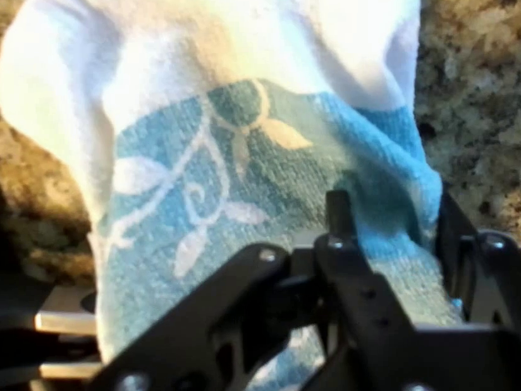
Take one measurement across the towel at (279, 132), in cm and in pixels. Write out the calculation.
Actual size ~ 12.4 cm
Opposite edges: (56, 157), (413, 118)
Size in the image = sqrt((413 - 56)**2 + (157 - 118)**2) = 359 px
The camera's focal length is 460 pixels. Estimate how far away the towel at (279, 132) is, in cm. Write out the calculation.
Depth = focal length * actual size / size in the image = 460 * 12.4 / 359 = 15.9 cm
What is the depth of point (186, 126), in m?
0.15
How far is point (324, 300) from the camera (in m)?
0.11
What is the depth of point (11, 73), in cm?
15.0
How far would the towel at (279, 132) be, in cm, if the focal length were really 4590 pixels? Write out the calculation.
Depth = focal length * actual size / size in the image = 4590 * 12.4 / 359 = 158.5 cm
